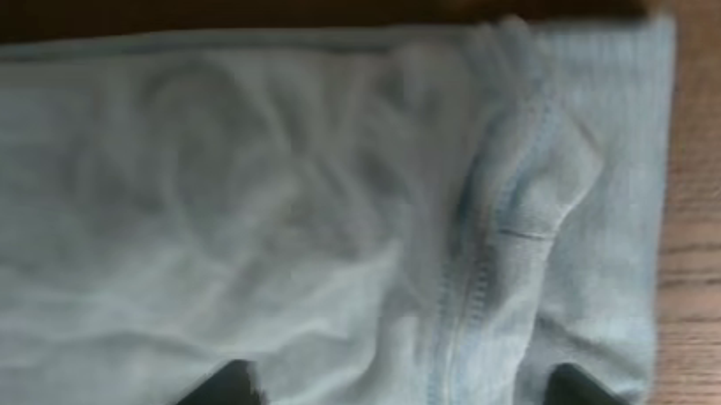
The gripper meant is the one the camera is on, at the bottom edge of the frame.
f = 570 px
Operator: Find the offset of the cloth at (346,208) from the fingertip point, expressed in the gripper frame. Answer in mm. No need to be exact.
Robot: left 12; up 10; forward 46
